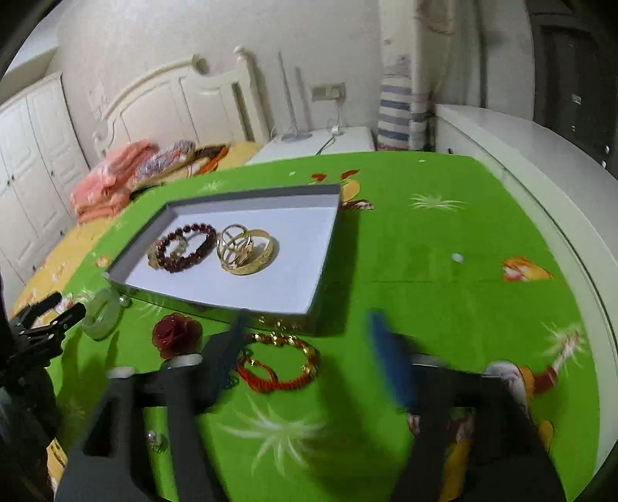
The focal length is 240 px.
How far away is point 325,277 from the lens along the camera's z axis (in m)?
0.200

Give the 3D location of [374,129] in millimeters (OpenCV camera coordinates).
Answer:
(328, -652, 1077)

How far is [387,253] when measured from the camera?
0.709 feet

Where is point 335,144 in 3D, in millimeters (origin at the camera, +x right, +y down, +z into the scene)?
(99, -454, 897)

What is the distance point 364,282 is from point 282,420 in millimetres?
127

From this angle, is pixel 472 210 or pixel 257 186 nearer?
pixel 472 210

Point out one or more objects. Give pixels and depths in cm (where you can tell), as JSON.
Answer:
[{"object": "red rose ornament", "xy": [177, 335], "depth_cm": 16.8}, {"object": "table", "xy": [444, 270], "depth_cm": 18.7}, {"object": "grey tray", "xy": [325, 247]}, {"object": "dark red bead bracelet", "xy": [185, 247]}, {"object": "pale green jade bangle", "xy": [101, 313]}, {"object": "white cabinet", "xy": [522, 155]}]

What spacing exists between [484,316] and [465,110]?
1.887 ft

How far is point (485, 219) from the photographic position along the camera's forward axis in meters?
0.224

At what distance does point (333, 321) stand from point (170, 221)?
32.7cm

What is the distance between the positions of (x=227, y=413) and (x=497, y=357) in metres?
0.197

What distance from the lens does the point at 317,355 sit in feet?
0.512

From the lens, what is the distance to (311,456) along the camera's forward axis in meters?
0.107

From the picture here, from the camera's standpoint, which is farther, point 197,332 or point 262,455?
point 197,332

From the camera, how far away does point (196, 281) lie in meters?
0.235

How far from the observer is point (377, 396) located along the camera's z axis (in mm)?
129

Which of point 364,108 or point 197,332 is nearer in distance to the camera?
point 197,332

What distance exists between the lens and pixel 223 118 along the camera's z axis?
1.107 metres
